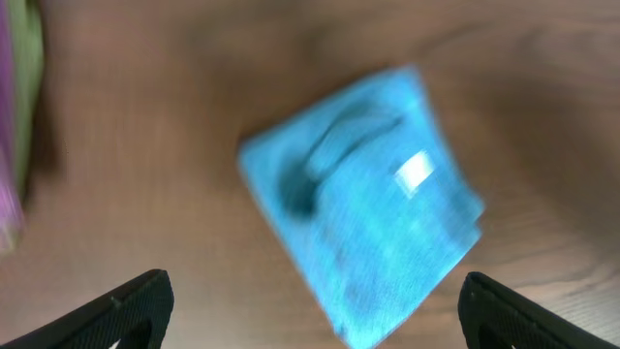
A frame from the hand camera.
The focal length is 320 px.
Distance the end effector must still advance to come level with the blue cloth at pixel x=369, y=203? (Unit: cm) I'd say 14.2 cm.
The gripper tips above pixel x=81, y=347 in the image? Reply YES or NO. YES.
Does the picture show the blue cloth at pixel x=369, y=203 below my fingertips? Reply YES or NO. NO.
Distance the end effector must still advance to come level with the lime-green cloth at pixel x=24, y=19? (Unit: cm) I'd say 14.5 cm.
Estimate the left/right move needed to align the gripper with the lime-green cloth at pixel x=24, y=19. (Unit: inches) It's 7.0 in left.
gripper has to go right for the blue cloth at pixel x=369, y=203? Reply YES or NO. YES.
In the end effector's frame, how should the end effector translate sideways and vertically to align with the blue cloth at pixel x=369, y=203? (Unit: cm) Go 4.5 cm right and 5.6 cm down.
